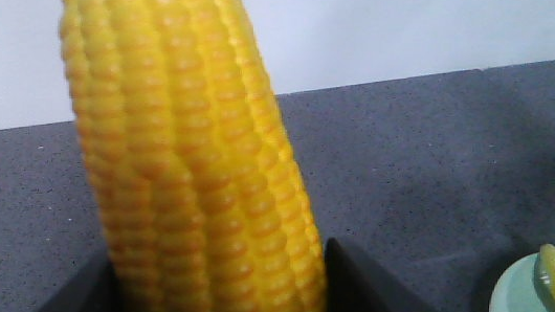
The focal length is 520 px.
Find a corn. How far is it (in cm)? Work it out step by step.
Pixel: (212, 236)
Opposite edges: (96, 195), (290, 148)
Size in the image = √((290 − 96)² + (195 − 148)²) = 200 px
True size ≈ 3.9 cm
Distance = focal length × true size / size in the image = 520 × 3.9 / 200 = 10.1 cm
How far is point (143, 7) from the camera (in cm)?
8.8
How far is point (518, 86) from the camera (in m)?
0.685
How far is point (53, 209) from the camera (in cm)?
51.2
